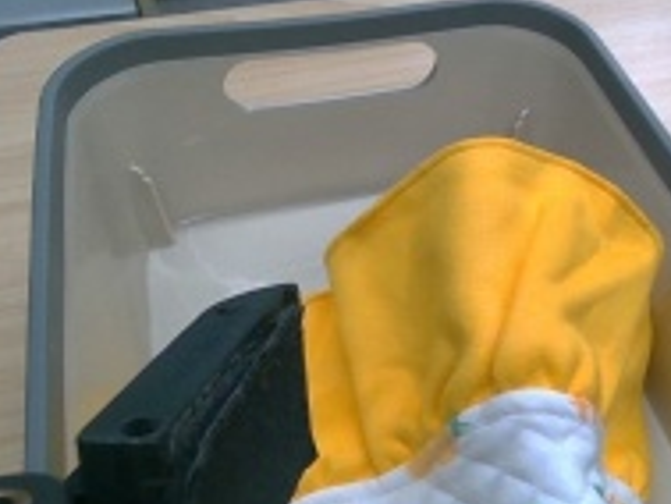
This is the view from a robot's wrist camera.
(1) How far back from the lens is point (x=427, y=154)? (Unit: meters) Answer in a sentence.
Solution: Looking through the camera, point (x=427, y=154) is about 0.348 meters away.
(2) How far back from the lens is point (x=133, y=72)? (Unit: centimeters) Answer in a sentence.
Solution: The range from the camera to point (x=133, y=72) is 29.9 centimeters.
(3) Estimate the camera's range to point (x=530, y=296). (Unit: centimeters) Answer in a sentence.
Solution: Relative to the camera, point (x=530, y=296) sits at a depth of 19.2 centimeters.
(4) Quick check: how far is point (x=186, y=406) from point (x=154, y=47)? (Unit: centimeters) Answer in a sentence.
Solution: Point (x=186, y=406) and point (x=154, y=47) are 24.4 centimeters apart.
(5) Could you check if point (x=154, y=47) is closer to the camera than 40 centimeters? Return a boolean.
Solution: True
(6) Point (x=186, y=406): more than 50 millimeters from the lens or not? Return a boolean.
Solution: True
